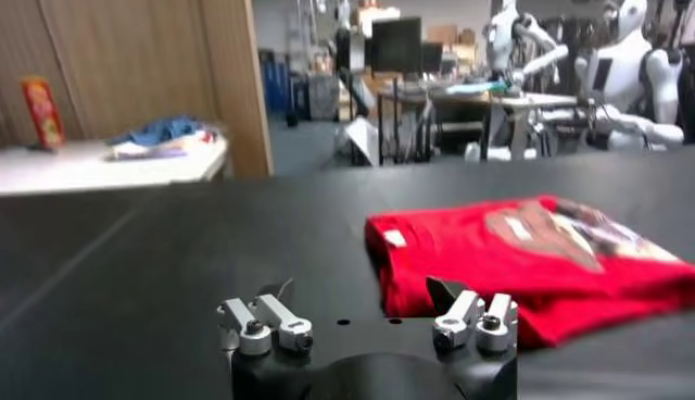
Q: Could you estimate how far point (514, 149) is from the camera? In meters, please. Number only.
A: 1.89
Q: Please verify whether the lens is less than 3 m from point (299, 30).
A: nope
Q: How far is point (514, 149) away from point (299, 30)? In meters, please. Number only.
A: 6.33
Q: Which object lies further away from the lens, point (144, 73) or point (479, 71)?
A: point (479, 71)
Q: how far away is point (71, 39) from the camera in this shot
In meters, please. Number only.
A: 1.24
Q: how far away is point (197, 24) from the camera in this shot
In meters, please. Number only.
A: 1.33
